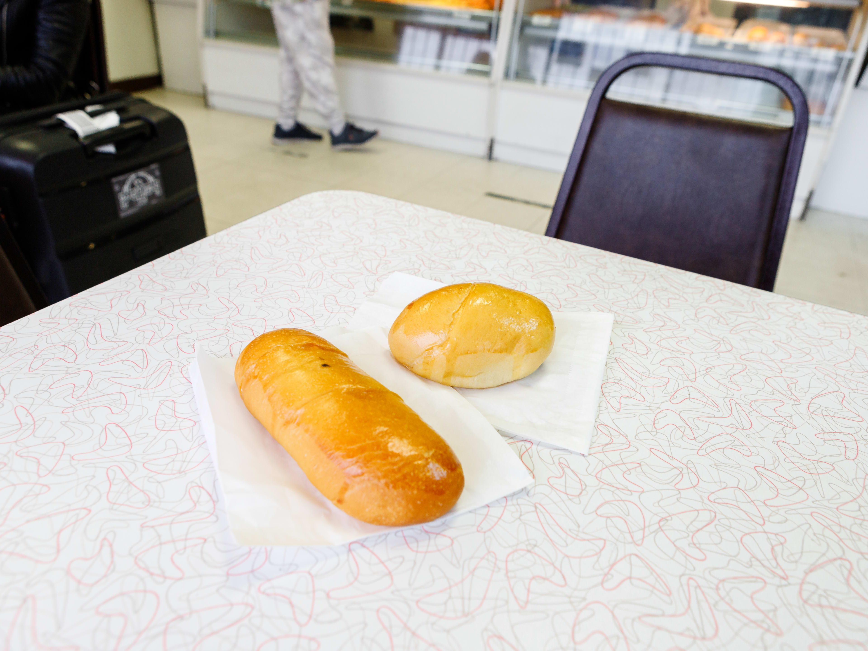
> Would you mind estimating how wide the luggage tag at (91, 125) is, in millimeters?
approx. 58 mm
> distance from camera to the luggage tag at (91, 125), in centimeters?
approx. 115.1 cm
